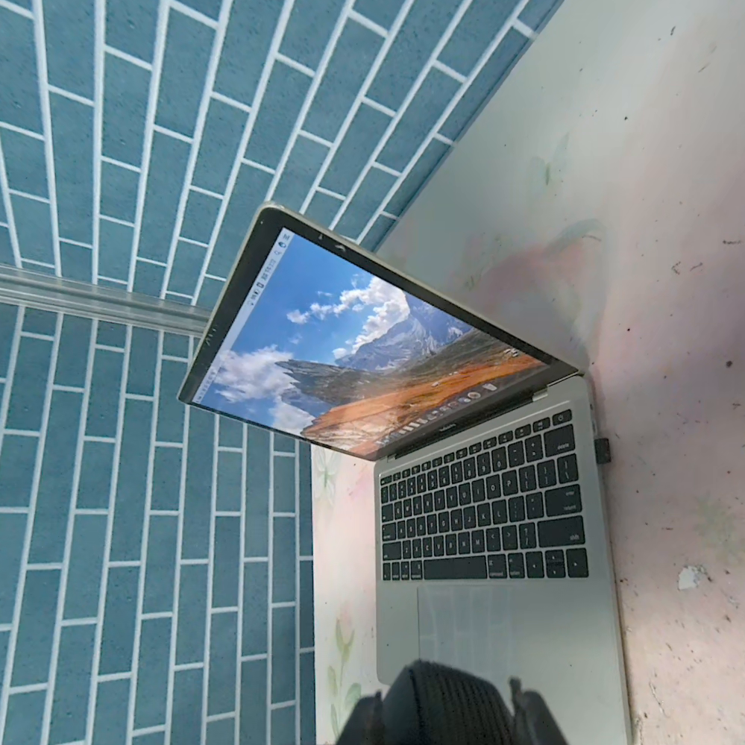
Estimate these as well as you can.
Operator: Find the distance between the wireless mouse receiver at (602, 448) and the camera. A rough figure will do. Reply in plain English.
Robot: 31 centimeters from the camera.
Operator: Find the distance between the laptop at (491, 521) and the camera. A rough figure will do. Reply in plain English.
Robot: 39 centimeters from the camera.
Operator: Before grasping the laptop at (491, 521), should you move the gripper right? True or false?
Robot: true
Operator: In image terms, is the wireless mouse receiver at (602, 448) left of the end effector? True or false?
Robot: false
